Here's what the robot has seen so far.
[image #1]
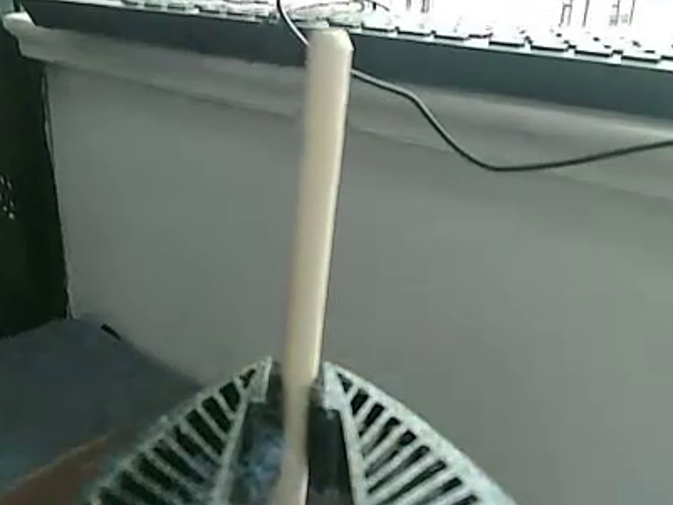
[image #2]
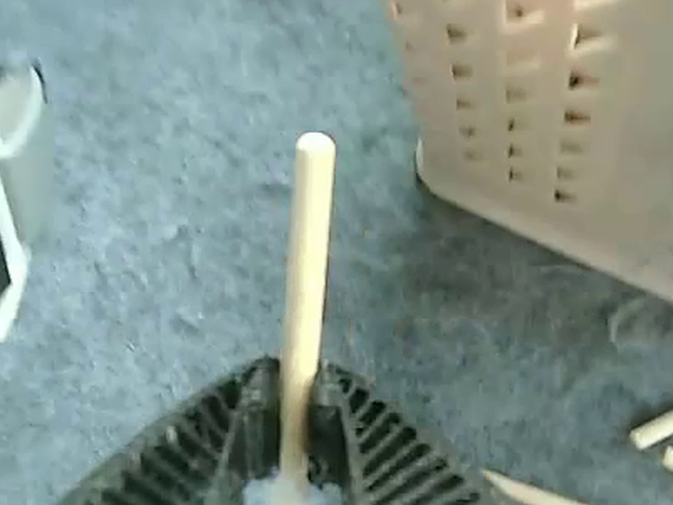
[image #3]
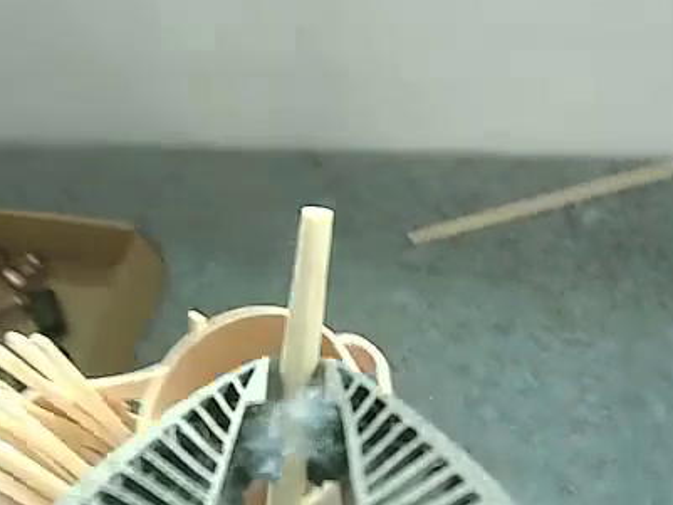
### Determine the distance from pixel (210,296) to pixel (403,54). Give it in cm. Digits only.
19.9

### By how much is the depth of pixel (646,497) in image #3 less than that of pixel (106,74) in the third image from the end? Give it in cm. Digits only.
15.7

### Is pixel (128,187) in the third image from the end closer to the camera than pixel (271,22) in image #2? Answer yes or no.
No

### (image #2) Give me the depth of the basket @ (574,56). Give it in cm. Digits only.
15.7

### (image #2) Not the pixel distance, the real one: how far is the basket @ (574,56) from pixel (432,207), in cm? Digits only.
11.5

